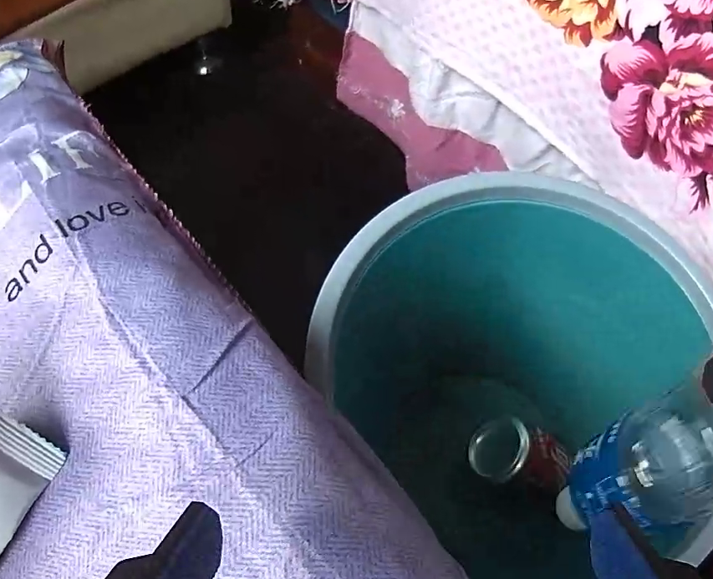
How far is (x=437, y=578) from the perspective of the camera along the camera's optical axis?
0.13m

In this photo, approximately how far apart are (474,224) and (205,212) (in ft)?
2.27

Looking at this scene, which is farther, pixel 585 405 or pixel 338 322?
pixel 585 405

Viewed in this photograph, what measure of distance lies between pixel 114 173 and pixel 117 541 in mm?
167

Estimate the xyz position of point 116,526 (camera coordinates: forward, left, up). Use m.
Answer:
(0.134, 0.076, -0.070)

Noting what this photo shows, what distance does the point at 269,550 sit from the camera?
0.13 metres

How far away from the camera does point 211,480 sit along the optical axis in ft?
0.46

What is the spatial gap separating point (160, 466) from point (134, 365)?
0.119 ft

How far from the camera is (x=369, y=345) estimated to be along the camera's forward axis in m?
0.30

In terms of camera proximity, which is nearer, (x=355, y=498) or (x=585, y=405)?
(x=355, y=498)

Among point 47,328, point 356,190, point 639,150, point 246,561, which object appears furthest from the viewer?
point 356,190

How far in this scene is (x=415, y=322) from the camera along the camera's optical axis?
1.147 ft

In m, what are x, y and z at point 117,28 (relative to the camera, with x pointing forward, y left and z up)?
(0.796, 0.446, 0.500)

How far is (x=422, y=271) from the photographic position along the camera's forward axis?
1.015 ft

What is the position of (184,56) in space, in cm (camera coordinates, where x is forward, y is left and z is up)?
(107.7, 40.7, 55.9)

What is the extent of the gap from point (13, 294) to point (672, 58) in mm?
404

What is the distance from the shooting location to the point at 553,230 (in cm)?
29.7

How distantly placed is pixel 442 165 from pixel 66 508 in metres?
0.51

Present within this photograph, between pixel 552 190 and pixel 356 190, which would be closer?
pixel 552 190

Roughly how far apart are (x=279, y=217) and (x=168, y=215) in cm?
66.7

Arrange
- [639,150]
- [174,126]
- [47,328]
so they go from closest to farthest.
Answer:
[47,328]
[639,150]
[174,126]

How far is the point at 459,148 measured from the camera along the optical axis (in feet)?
1.77

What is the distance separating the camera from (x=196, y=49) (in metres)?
1.05
